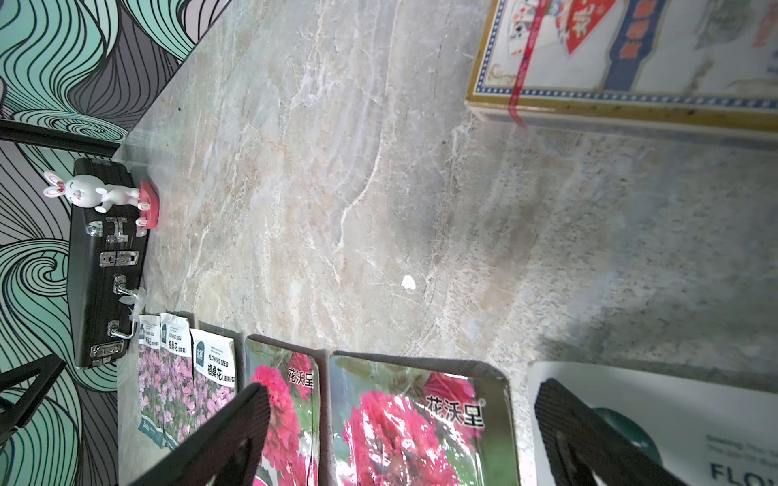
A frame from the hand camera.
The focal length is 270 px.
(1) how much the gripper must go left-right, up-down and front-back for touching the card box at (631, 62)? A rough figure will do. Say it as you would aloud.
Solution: Seven centimetres right / ten centimetres up / three centimetres forward.
